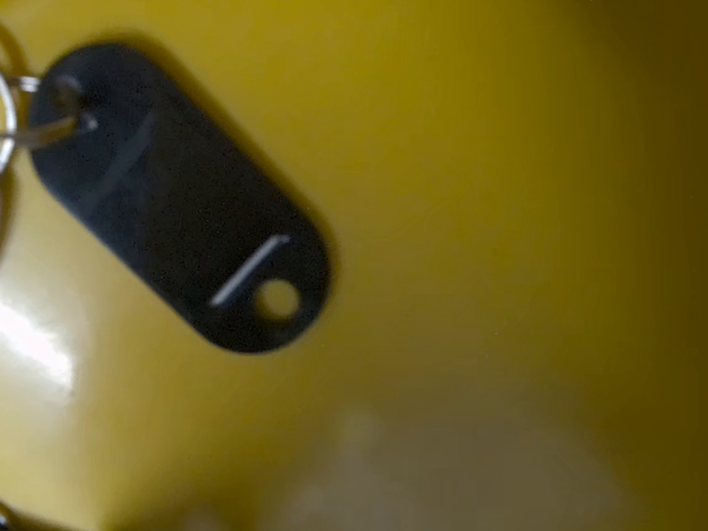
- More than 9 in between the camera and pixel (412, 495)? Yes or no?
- No
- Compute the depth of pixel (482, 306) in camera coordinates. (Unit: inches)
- 3.6 in
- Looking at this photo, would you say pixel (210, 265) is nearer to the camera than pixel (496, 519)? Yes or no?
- Yes
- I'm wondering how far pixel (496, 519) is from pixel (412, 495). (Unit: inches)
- 0.6 in
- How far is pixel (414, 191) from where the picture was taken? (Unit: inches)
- 3.3 in
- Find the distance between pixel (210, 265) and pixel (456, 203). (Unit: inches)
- 1.4 in
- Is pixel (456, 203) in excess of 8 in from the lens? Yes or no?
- No
